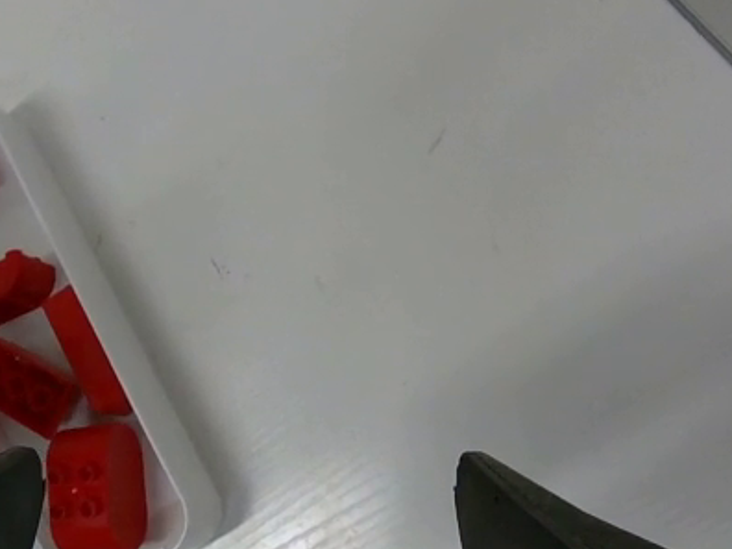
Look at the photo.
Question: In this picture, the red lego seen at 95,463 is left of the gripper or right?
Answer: left

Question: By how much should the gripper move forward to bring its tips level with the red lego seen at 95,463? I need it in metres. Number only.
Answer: 0.104

